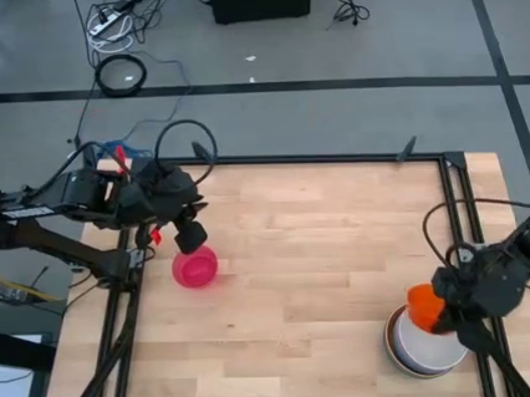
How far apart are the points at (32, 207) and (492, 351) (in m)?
0.747
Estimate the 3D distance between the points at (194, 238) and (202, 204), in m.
0.107
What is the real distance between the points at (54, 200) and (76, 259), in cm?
28.9
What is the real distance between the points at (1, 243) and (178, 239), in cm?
30.2
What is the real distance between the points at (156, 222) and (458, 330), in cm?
53.7
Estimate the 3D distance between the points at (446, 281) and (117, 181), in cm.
55.3
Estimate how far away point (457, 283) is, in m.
0.660
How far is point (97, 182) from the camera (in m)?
0.597
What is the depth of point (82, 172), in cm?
59.0
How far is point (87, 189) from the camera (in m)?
0.583
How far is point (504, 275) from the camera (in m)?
0.559
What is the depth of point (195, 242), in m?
0.698
